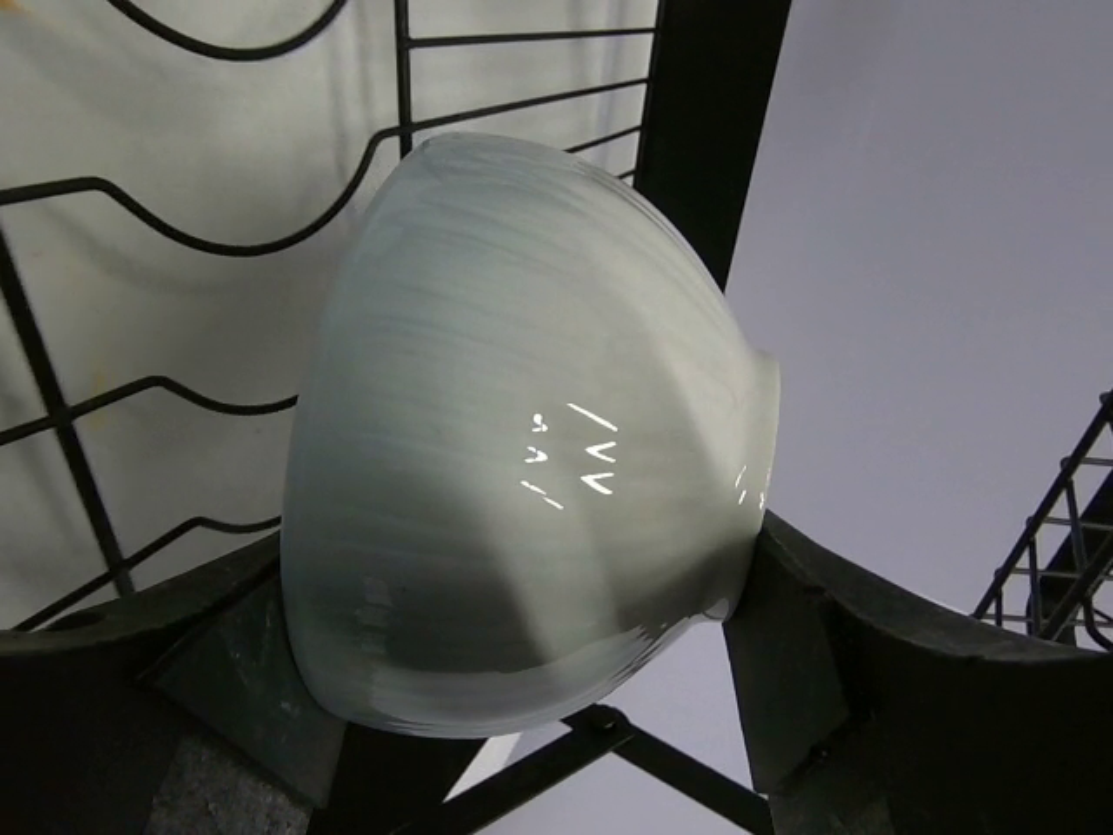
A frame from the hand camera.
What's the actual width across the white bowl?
approximately 2.9 inches
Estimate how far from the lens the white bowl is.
approximately 3.5 inches
